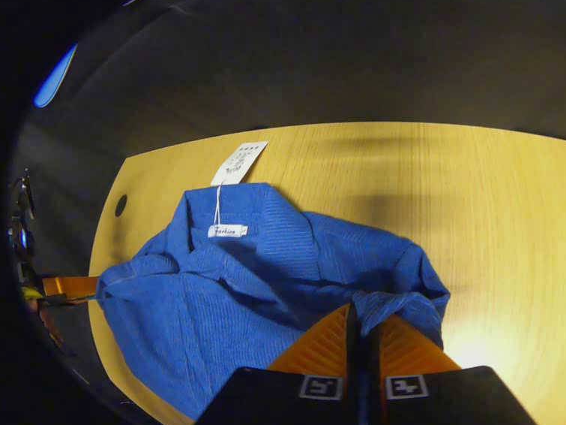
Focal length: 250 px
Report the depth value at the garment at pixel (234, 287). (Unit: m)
0.213

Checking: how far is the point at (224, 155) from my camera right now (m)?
0.345

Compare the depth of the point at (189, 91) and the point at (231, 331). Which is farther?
point at (189, 91)

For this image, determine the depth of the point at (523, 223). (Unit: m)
0.137

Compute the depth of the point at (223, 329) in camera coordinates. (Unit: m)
0.189

